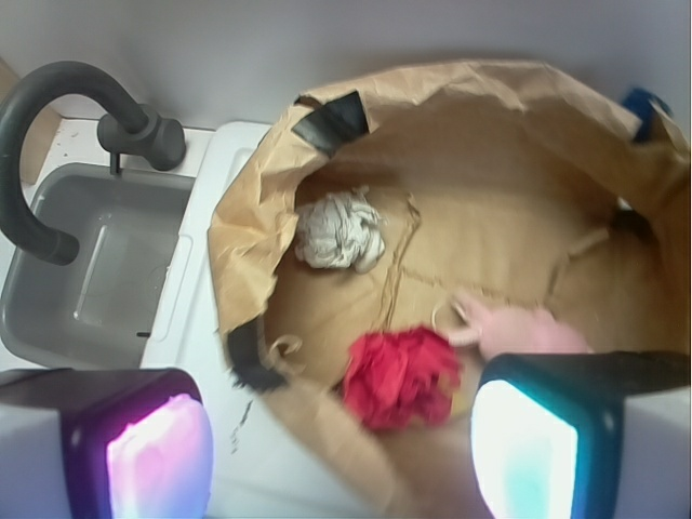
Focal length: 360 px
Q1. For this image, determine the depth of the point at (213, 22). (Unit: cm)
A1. About 21.7 centimetres.

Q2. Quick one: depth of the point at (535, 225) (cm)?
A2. About 24.9 centimetres from the camera.

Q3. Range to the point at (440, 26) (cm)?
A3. The camera is 18.6 centimetres from the point at (440, 26).

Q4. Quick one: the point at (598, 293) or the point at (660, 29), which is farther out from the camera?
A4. It would be the point at (598, 293).

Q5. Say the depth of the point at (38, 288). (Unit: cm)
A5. Roughly 33.1 centimetres.

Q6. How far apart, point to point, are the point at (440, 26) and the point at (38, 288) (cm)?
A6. Close to 40.6 centimetres.

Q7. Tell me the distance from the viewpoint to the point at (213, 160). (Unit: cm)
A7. 29.7 centimetres from the camera.

